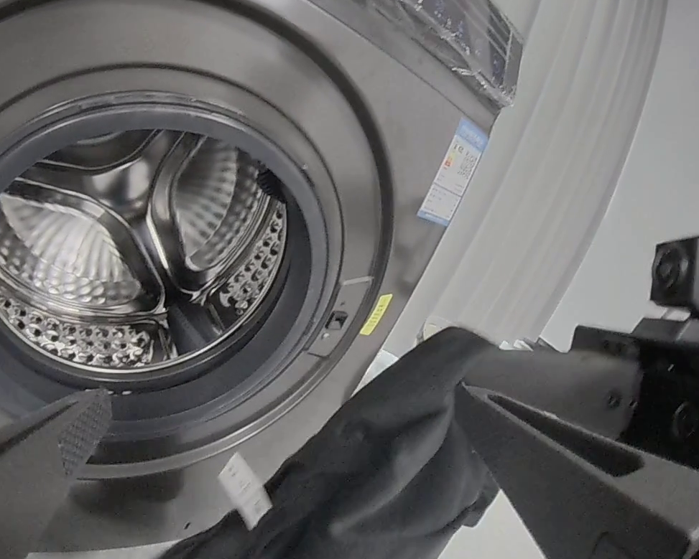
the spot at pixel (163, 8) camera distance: 15.9 centimetres
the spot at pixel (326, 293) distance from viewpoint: 37.4 centimetres
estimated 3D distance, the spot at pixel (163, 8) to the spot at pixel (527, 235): 161.1 centimetres
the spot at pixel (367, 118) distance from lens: 28.4 centimetres
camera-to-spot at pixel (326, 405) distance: 47.8 centimetres
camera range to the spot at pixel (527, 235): 152.6 centimetres
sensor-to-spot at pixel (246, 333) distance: 41.7 centimetres
